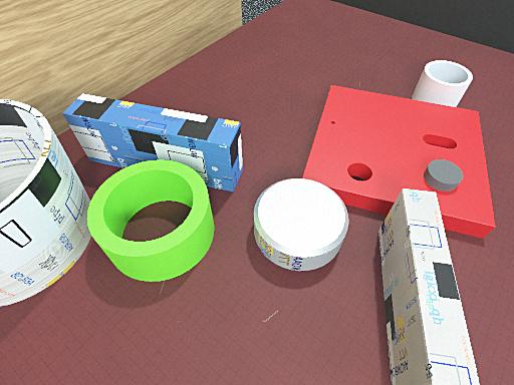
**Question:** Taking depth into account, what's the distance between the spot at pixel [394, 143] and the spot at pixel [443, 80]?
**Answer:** ~0.159 meters

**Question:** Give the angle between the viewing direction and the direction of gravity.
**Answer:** ~38 deg

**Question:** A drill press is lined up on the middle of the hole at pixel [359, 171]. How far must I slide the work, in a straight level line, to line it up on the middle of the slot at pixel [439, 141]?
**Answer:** ~0.108 meters

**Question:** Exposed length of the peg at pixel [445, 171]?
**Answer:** ~0.011 meters

